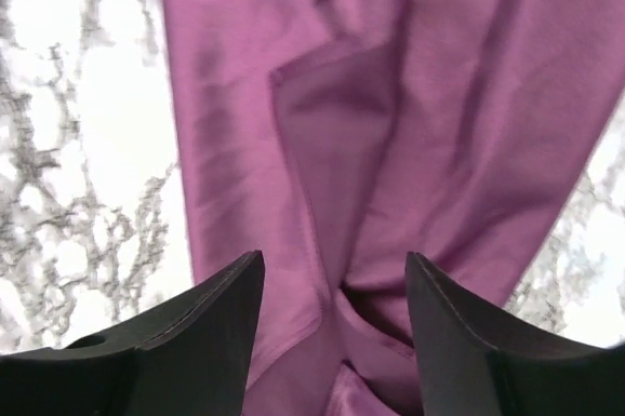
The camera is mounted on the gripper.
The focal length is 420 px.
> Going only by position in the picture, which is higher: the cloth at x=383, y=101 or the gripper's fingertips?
The cloth at x=383, y=101 is higher in the picture.
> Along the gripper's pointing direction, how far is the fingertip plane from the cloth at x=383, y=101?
I'd say 9.6 cm.
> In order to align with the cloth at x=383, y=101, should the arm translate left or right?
From what I can see, right.
